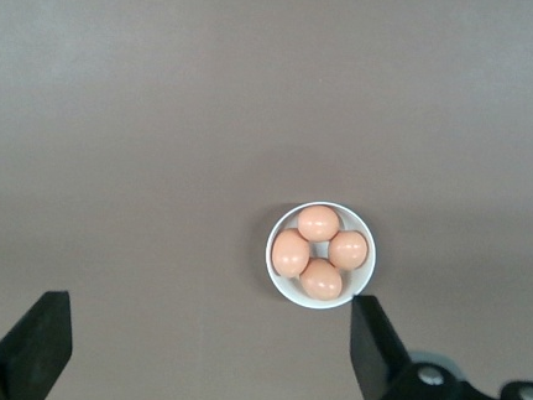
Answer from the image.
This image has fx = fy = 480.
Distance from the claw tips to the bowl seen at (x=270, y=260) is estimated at 37 cm.
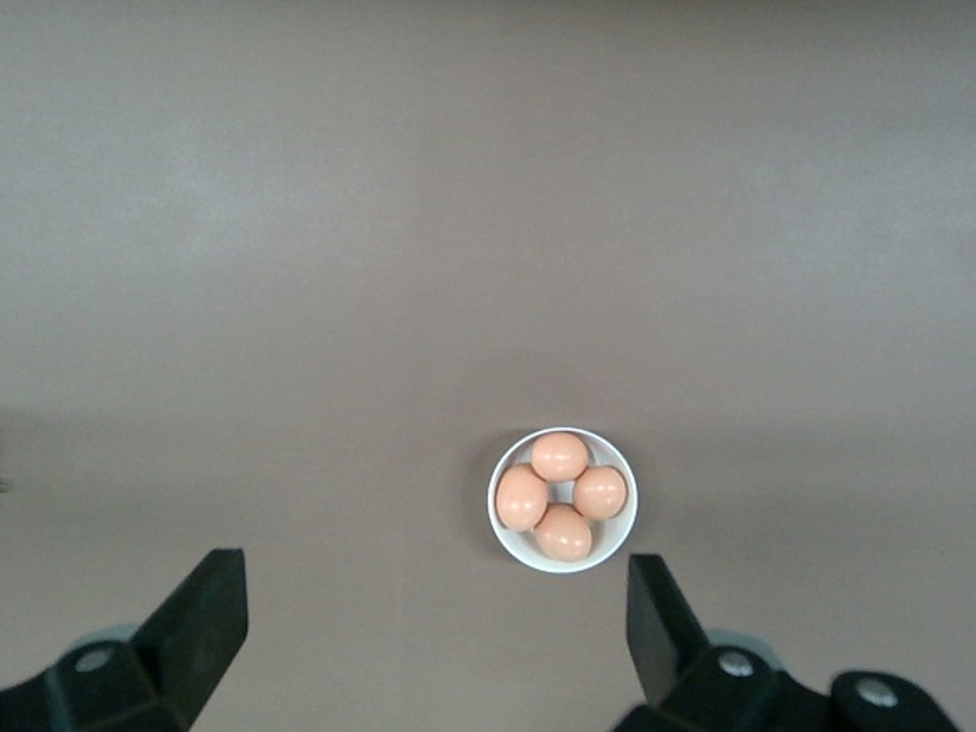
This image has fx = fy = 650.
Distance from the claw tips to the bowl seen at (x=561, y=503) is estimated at 39 cm.
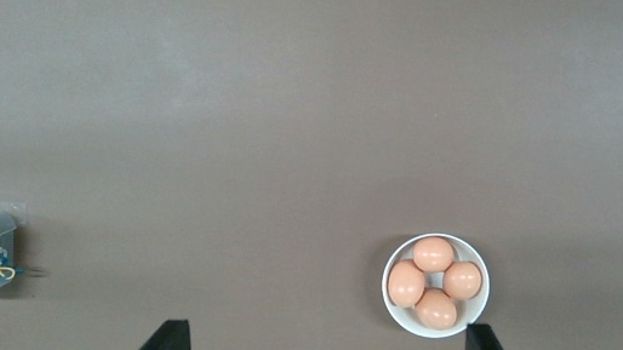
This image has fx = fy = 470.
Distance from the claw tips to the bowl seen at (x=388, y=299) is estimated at 38 cm.
